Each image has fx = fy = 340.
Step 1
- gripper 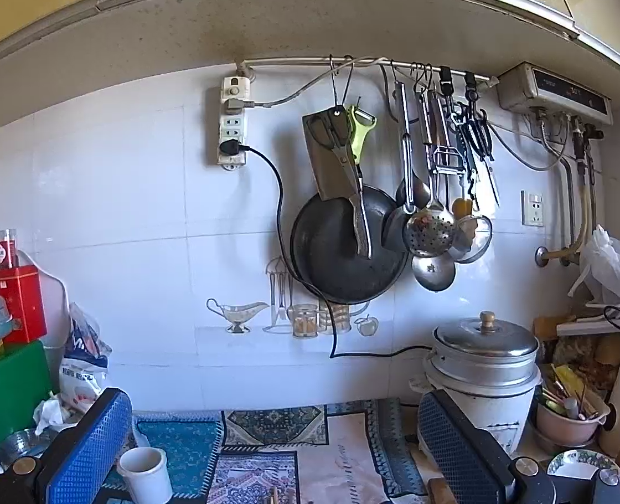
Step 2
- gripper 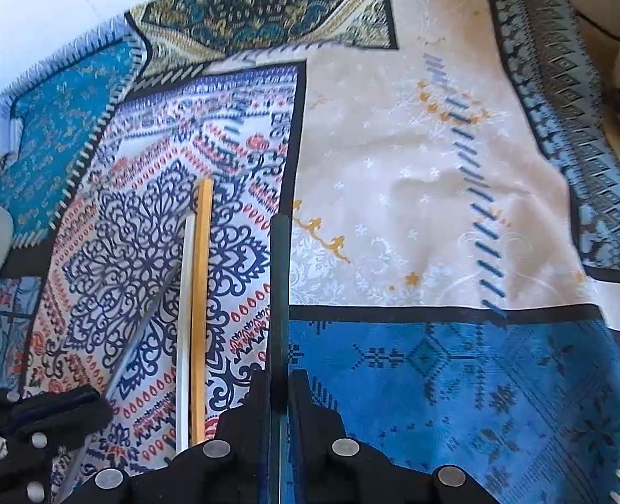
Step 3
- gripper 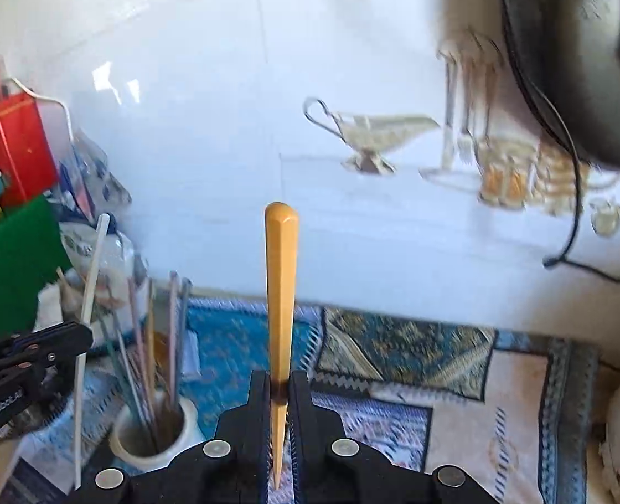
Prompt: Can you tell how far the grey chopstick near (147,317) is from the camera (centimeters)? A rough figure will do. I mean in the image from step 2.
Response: 16cm.

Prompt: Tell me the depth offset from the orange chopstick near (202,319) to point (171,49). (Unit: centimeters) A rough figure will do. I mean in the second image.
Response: 13cm.

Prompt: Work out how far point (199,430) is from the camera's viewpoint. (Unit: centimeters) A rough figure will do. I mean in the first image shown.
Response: 69cm.

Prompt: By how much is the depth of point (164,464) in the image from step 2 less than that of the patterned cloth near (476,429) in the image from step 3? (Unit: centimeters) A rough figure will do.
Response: 22cm.

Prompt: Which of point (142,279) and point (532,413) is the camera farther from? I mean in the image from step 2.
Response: Point (142,279).

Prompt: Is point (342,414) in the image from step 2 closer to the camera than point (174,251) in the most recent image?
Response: Yep.

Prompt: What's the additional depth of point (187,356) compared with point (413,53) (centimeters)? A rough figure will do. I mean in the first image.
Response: 10cm.

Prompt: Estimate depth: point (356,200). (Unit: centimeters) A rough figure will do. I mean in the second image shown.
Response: 17cm.

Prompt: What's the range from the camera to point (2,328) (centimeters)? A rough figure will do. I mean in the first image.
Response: 51cm.

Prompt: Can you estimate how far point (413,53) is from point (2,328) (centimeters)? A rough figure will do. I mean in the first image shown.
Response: 106cm.

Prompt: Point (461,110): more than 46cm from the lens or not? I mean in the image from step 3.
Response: Nope.

